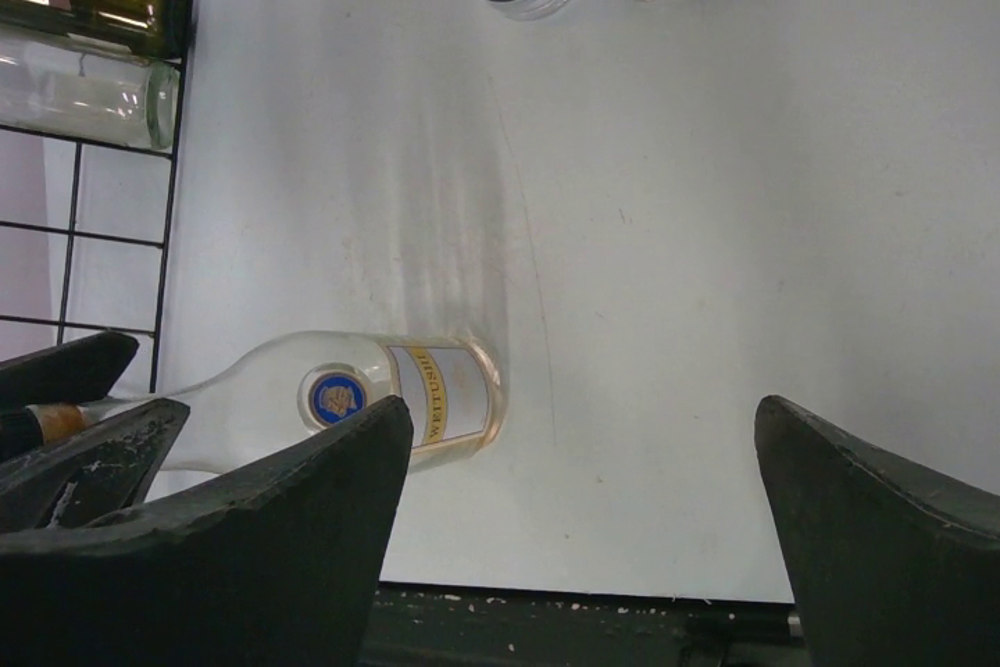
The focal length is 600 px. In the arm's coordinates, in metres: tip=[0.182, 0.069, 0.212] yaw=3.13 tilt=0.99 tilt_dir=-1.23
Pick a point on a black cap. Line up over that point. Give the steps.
Black cap: at (15, 430)
Spot straight below the gripper: (759, 371)
Offset right in the picture ≈ -0.238 m
Offset up in the picture ≈ -0.017 m
Picture right, in the arm's axes = (cos(yaw), sin(yaw)) = (cos(3.13), sin(3.13)) = (-1.000, 0.012)
Picture up, in the arm's axes = (-sin(yaw), cos(yaw)) = (-0.012, -1.000)
Move = offset right × picture right + offset up × picture up = -0.238 × (-1.000, 0.012) + (-0.017) × (-0.012, -1.000) = (0.238, 0.014) m
Goal = tip + move = (0.182, 0.069) + (0.238, 0.014) = (0.420, 0.083) m
Distance to move = √(0.238² + 0.014²) = 0.238 m
Lined up to begin with (within 0.02 m)? 0.238 ≥ 0.02, so no
